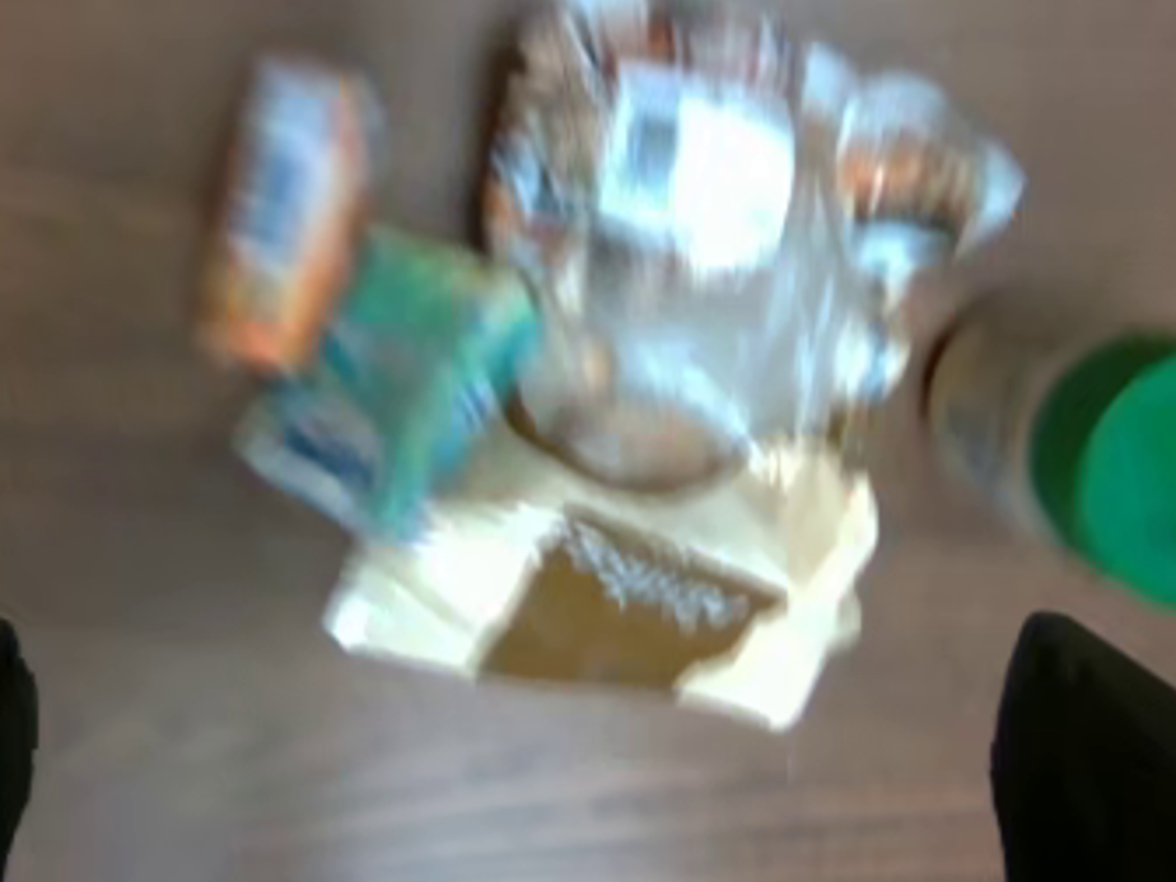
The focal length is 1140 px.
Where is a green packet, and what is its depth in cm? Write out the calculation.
Location: (362, 432)
Endpoints: (313, 502), (477, 258)
Span in pixels = sqrt((477 - 313)^2 + (502 - 258)^2) = 294 px
Physical span: about 7.6 cm
Distance = focal length * physical span / span in pixels = 1140 * 7.6 / 294 = 29.5 cm
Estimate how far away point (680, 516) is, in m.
0.308
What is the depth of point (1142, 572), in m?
0.264
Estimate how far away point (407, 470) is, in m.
0.284
